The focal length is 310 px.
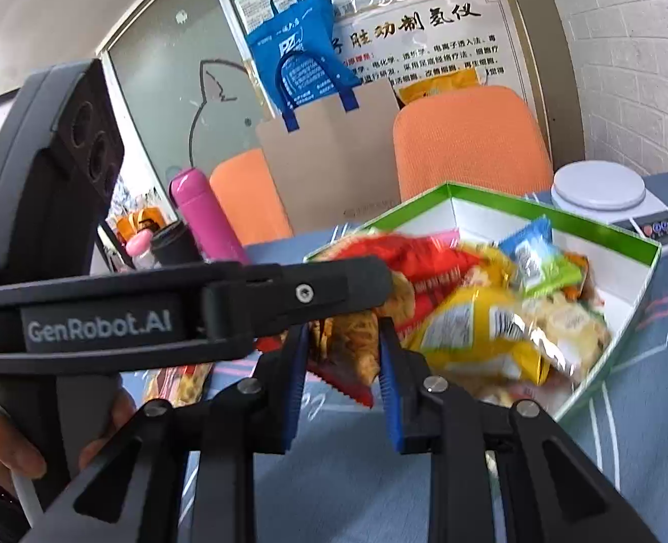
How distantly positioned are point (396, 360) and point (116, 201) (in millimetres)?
2267

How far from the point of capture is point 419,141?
2.102ft

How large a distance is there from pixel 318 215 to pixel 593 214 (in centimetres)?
75.3

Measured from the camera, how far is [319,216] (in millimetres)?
922

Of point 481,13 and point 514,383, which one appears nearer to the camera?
point 514,383

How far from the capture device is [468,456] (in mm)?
54

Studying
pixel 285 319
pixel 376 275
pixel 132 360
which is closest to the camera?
pixel 132 360

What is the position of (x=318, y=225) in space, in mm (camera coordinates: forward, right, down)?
(938, -47, -140)

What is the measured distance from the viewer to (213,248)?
0.478 meters

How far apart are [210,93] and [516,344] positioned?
54.31 inches

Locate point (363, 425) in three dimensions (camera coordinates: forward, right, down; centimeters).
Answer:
(21.9, 2.2, 11.9)

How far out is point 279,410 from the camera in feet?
0.244

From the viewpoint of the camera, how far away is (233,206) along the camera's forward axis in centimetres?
103.2

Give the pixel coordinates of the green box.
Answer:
(623, 242)

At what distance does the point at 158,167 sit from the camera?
4.637 ft

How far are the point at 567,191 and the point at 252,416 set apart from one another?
15.82 inches

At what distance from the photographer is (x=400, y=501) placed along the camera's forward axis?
0.158 meters

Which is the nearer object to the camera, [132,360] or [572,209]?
[132,360]
